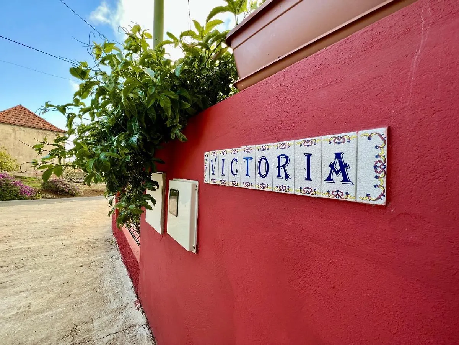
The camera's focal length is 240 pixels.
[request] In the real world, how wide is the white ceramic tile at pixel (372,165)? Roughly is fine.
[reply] 63 millimetres
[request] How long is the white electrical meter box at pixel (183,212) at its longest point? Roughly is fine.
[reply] 338 millimetres
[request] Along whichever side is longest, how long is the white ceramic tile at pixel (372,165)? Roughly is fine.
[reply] 163 millimetres
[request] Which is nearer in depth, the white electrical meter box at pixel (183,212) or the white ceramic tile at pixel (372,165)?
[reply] The white ceramic tile
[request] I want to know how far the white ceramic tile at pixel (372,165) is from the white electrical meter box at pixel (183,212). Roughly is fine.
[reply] 817 millimetres
